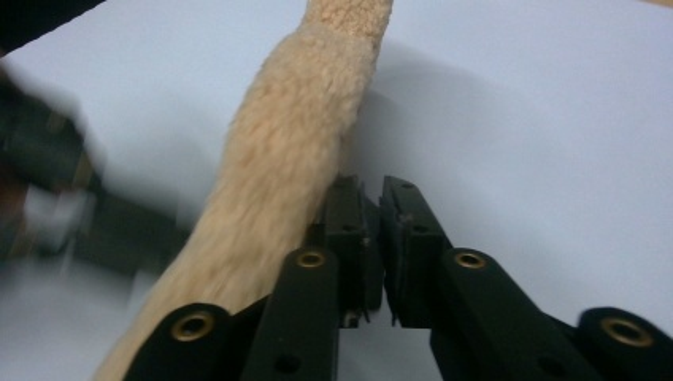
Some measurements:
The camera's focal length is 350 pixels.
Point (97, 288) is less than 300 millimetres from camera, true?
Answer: Yes
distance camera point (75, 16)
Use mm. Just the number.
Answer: 400
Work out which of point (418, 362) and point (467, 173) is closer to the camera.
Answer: point (418, 362)
